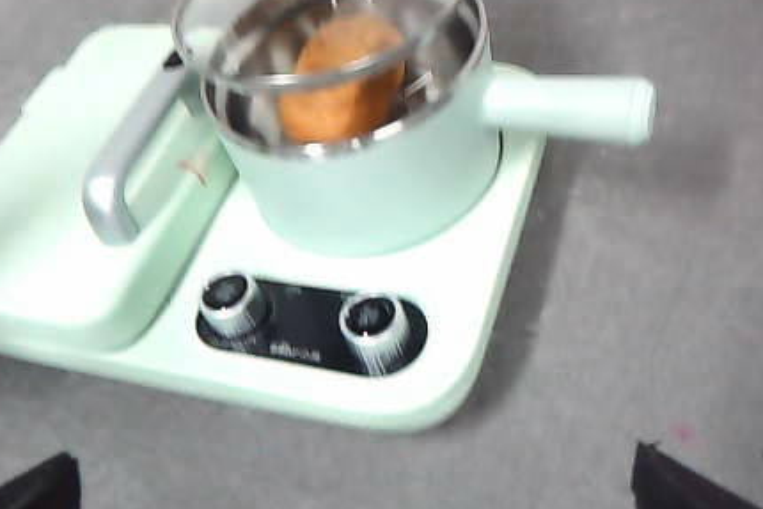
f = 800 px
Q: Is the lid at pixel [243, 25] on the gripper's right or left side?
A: left
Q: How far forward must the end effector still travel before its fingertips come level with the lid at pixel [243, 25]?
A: 365 millimeters
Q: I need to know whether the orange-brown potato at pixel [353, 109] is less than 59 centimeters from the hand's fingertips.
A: yes
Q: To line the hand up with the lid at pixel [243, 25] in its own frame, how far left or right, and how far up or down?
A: 62 millimeters left, 45 millimeters up
